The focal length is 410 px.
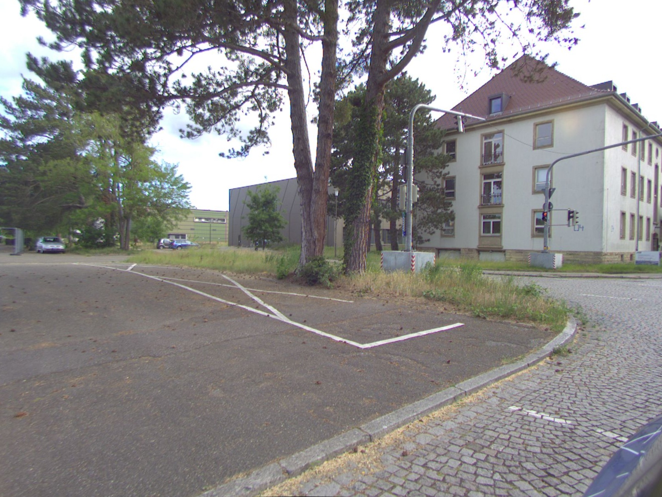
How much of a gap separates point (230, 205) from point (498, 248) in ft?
157

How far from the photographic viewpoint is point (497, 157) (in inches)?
1588

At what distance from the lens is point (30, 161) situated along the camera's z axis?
38407 mm

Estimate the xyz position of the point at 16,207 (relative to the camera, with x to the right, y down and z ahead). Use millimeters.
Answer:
(-27229, -3412, 33840)

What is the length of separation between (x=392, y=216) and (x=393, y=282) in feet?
76.4

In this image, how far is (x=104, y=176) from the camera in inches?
1305

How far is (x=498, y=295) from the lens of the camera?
28.2ft

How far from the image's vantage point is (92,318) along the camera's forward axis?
6.50 metres

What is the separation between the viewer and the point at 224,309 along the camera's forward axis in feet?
25.4

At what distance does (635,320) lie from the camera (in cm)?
867

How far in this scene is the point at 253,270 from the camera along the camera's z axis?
47.0 ft

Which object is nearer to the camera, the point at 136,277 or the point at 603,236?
the point at 136,277

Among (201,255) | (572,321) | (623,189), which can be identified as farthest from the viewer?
(623,189)

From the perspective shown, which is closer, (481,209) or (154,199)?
(154,199)

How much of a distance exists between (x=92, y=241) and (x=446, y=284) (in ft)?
112

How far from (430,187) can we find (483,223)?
565 centimetres

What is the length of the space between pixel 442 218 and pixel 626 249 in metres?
14.9

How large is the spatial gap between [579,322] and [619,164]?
32.0 metres

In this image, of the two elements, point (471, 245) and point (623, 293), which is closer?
point (623, 293)

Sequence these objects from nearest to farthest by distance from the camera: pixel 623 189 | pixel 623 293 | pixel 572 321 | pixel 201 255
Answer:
pixel 572 321 < pixel 623 293 < pixel 201 255 < pixel 623 189

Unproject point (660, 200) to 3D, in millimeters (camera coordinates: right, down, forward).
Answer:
(32938, -4607, 43436)

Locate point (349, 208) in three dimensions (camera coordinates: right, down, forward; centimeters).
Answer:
(57, -119, 1269)

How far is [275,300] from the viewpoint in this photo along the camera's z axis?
29.0ft
